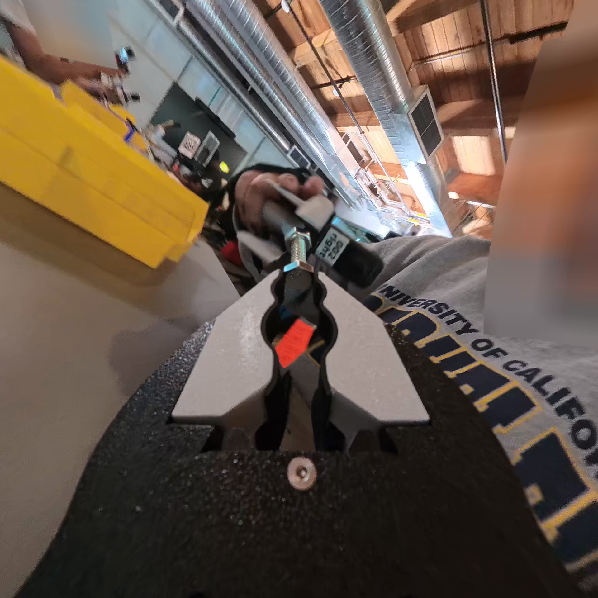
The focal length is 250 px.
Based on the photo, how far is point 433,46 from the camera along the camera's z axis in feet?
9.131

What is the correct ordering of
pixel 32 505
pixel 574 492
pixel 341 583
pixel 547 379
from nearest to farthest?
pixel 341 583 → pixel 32 505 → pixel 574 492 → pixel 547 379

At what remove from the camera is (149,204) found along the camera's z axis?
12.19 inches

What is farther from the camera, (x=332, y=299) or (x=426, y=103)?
(x=426, y=103)

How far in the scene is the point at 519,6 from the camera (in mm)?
2071

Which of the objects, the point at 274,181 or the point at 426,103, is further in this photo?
the point at 426,103

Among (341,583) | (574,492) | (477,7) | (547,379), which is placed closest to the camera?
(341,583)

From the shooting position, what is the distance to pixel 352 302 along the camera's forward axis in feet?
0.349

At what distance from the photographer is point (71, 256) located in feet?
0.822

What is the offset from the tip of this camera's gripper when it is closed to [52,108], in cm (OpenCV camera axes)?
(-25.3, -18.0, 10.5)

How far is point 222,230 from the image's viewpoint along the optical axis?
4842 millimetres

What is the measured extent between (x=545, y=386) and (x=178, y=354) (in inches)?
11.67

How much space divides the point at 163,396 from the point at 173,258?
32.3cm

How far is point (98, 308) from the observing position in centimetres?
21.4

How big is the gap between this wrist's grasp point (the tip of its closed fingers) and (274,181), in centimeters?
12.1

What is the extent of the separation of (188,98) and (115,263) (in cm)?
596.5

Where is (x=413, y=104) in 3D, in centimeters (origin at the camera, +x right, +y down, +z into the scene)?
(117.9, -200.1, 257.8)

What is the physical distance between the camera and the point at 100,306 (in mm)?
219

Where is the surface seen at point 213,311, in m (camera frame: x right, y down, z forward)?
(-0.124, 0.018, 0.363)

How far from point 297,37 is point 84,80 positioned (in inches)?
154.61

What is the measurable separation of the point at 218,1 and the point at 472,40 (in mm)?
3339

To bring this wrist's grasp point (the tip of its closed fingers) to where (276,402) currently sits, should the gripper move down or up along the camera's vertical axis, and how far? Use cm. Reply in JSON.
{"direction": "down", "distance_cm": 12.3}

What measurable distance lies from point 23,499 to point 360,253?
0.299 metres

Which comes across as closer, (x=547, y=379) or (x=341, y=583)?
(x=341, y=583)

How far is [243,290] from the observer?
3122 millimetres

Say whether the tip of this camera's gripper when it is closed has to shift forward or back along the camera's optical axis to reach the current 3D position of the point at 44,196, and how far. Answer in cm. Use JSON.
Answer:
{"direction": "forward", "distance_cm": 13.7}

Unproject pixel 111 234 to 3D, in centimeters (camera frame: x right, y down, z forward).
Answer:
(-23.7, -8.1, 31.8)
